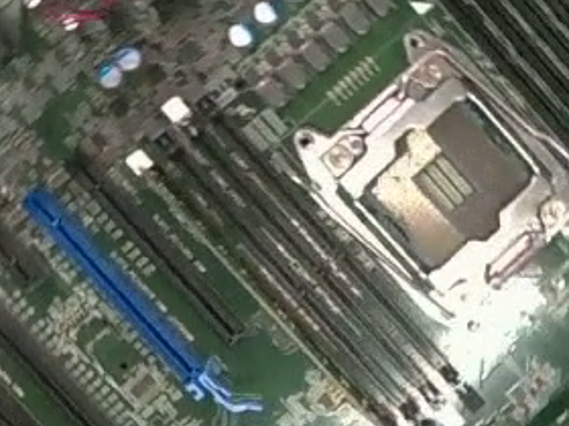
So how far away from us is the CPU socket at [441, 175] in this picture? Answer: Approx. 30.2 cm
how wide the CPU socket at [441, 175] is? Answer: Approx. 8.3 cm
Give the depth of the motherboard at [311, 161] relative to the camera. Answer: Approx. 29.9 cm
